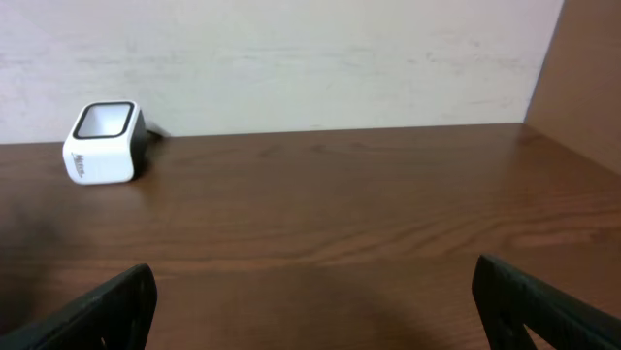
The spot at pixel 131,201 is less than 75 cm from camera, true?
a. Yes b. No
a
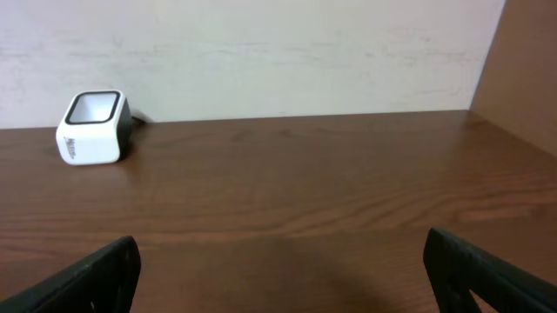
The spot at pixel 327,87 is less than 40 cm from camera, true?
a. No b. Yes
a
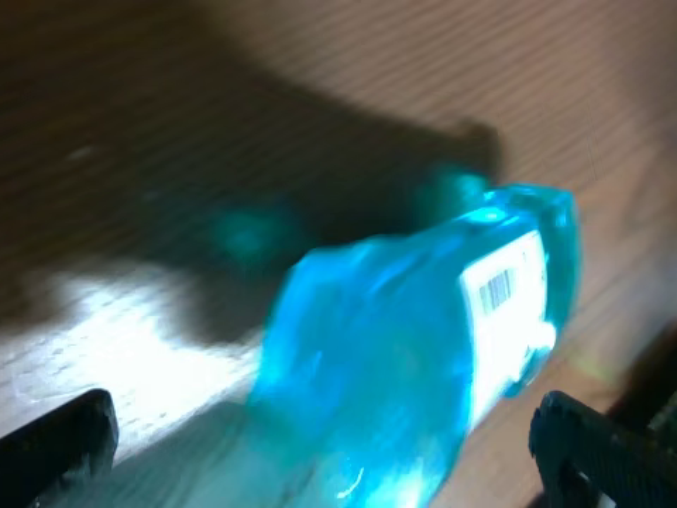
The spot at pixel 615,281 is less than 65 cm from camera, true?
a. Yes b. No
a
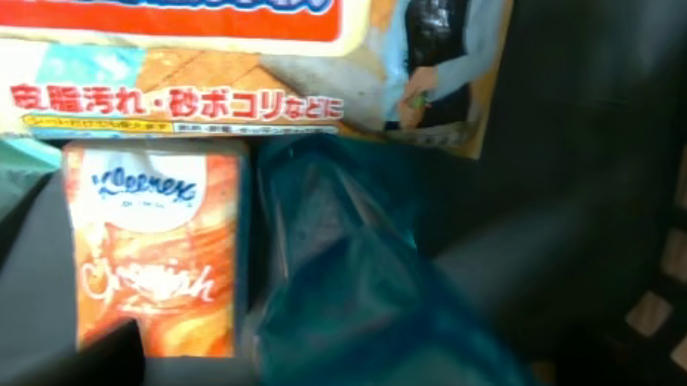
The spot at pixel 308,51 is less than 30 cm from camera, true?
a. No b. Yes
b
